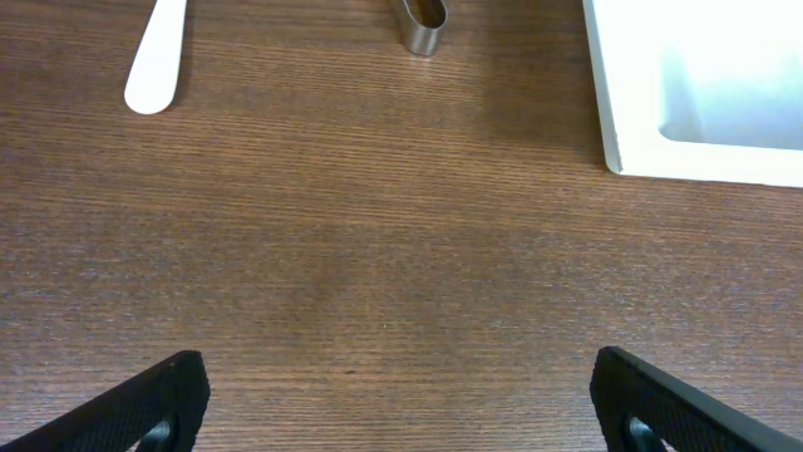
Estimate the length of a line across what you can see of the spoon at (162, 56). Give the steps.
Real span ~ 2.1 cm
Edge pixels: (139, 50), (180, 61)
Apparent span = sqrt((180 - 139)**2 + (61 - 50)**2) = 42 px
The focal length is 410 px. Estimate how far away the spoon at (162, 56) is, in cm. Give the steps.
Depth = focal length * real span / apparent span = 410 * 2.1 / 42 = 20.5 cm
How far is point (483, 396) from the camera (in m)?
0.168
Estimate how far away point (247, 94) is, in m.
0.201
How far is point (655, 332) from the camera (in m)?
0.182
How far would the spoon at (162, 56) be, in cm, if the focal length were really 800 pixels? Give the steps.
Depth = focal length * real span / apparent span = 800 * 2.1 / 42 = 40.0 cm
